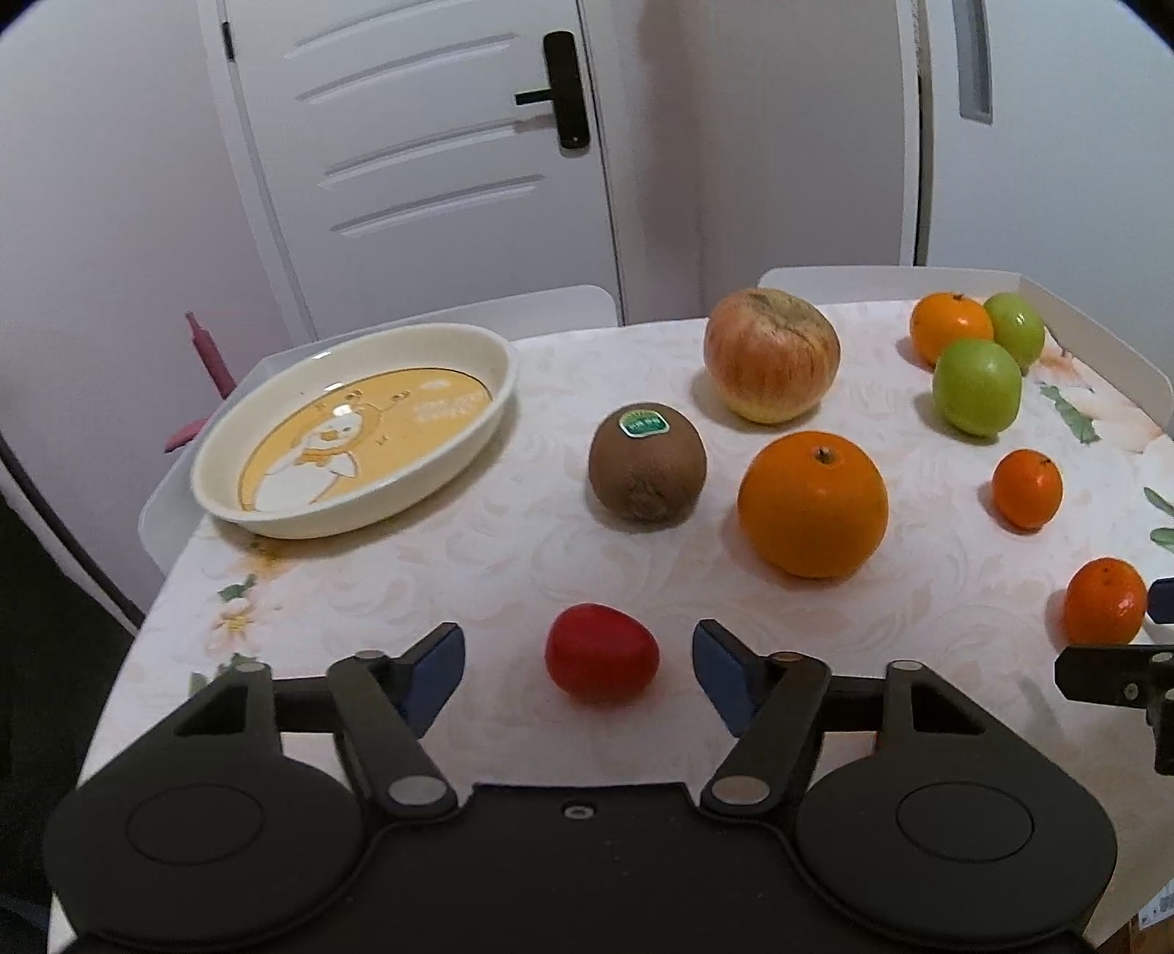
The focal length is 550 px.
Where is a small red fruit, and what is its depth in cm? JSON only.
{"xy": [602, 652], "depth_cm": 15.7}
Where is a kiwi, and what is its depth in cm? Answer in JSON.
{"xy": [647, 463], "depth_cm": 20.8}
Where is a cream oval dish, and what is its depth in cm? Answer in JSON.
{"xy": [351, 434], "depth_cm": 31.0}
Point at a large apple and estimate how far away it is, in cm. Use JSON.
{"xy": [770, 355], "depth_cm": 23.2}
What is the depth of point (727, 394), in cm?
26.1
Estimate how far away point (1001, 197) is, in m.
0.354
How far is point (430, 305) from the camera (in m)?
1.192
